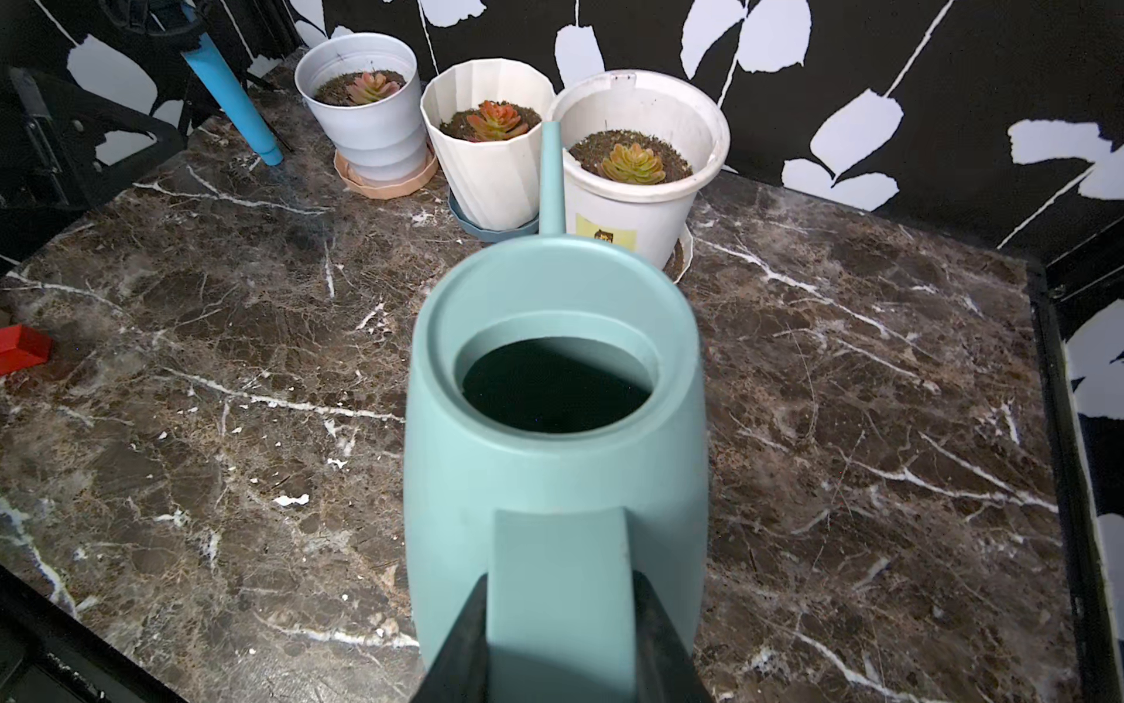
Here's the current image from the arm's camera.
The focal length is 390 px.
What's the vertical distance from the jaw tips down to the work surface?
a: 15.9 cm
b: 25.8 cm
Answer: b
